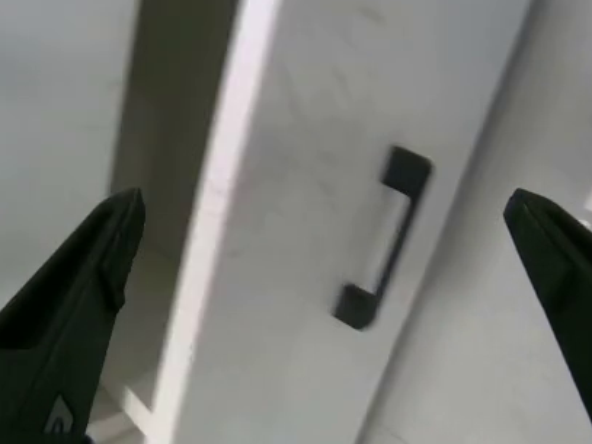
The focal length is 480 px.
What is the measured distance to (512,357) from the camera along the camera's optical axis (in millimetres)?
300

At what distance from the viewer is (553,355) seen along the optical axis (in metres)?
0.29

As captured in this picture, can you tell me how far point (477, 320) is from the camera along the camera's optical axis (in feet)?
1.02

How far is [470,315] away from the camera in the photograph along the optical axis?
1.027ft

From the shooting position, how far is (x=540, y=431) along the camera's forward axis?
0.29 m

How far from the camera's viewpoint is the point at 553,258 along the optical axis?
0.358 feet

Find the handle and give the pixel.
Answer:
(381,239)

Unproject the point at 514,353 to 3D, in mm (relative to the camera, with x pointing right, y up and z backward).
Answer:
(140, -84, -300)

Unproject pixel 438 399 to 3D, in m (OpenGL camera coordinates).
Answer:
(0.101, -0.125, -0.329)

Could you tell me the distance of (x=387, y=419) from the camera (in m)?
0.35

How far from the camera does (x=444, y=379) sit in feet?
1.07
